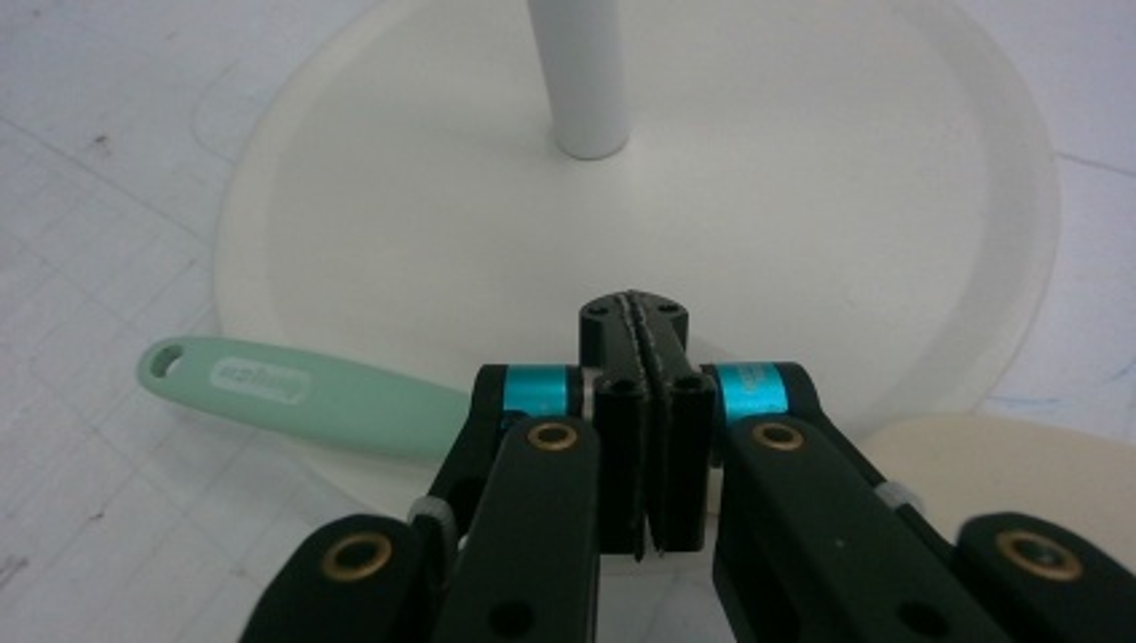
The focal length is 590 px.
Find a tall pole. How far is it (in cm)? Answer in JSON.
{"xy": [577, 73], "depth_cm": 13.0}
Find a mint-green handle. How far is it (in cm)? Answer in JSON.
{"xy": [301, 392], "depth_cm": 12.0}
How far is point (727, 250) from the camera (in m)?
0.133
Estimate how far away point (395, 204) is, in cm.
15.4
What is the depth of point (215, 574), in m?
0.124
